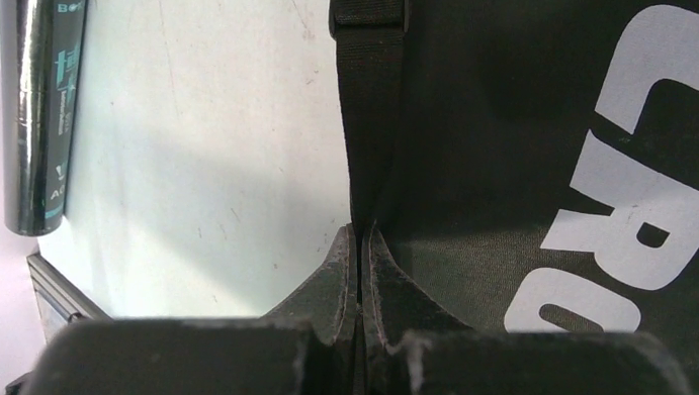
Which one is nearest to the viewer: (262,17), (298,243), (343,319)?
(343,319)

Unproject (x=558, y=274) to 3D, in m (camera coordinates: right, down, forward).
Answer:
(0.105, 0.038, 0.215)

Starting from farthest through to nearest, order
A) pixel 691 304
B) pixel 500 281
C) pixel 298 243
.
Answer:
pixel 298 243 → pixel 500 281 → pixel 691 304

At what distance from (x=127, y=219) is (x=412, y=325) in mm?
519

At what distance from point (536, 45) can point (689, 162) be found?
0.08m

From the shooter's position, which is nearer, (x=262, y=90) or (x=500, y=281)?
(x=500, y=281)

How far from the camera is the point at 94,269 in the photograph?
630mm

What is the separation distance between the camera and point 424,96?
8.57 inches

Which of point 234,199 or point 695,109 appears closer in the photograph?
point 695,109

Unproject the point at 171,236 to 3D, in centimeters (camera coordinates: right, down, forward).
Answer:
(-18.7, 4.1, 46.4)

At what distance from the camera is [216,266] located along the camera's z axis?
42.6 centimetres

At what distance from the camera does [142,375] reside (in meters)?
0.03

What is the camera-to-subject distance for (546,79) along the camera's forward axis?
0.19 m

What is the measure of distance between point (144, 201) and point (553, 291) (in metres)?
0.42

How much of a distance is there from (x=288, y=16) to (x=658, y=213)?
0.24m

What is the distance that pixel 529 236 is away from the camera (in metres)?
0.22

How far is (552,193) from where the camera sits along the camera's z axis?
0.670 ft

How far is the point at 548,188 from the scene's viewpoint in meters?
0.20

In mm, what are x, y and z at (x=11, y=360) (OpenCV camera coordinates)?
(-662, 319, 879)

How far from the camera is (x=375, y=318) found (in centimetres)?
7.7

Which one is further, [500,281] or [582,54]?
[500,281]

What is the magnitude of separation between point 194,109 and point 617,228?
1.071ft

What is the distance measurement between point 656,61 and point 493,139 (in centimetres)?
7.2
